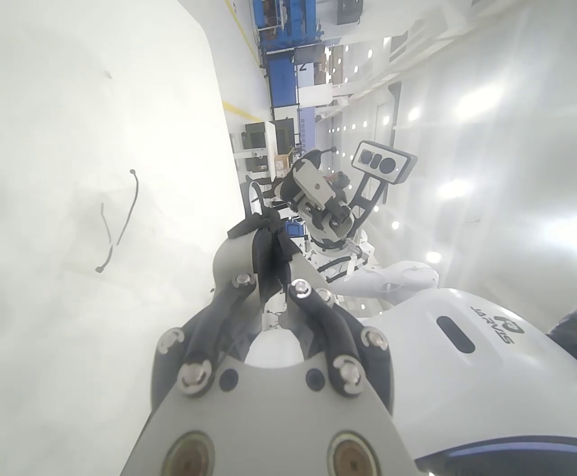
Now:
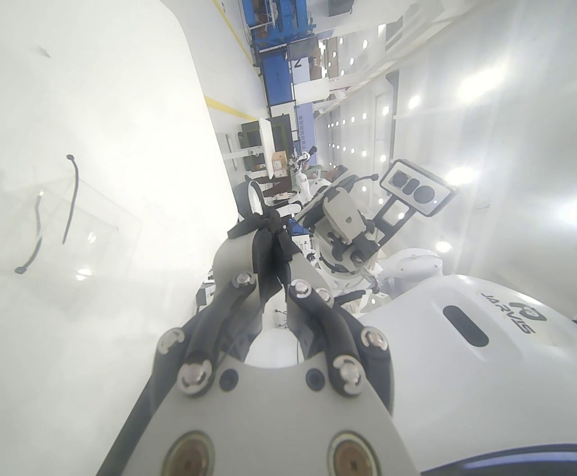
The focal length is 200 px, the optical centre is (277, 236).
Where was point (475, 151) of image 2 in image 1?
[469, 167]
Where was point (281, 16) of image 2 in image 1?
[290, 20]
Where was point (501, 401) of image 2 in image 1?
[483, 399]
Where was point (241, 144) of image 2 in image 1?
[244, 144]
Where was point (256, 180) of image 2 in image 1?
[256, 180]
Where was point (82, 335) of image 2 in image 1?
[128, 327]
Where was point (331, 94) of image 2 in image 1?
[334, 100]
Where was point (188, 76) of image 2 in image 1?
[211, 87]
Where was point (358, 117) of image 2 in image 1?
[358, 125]
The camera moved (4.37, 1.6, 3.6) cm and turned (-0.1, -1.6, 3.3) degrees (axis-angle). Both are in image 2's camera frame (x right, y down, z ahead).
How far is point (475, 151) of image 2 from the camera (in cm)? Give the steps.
In image 1: (469, 167)
Lens distortion: small
With the camera's turn undone = (469, 167) rotated by (0.1, 1.6, -3.3) degrees = (476, 153)
Parallax in y = 153 - 151 = 2 px, too small to triangulate
Estimated depth: about 347.0 cm
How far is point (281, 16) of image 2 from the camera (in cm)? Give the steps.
In image 1: (290, 20)
Lens distortion: small
With the camera's turn undone = (290, 20) rotated by (0.1, 1.6, -3.3) degrees = (283, 18)
Parallax in x = 283 - 281 = 2 px, too small to triangulate
Estimated depth: about 418.5 cm
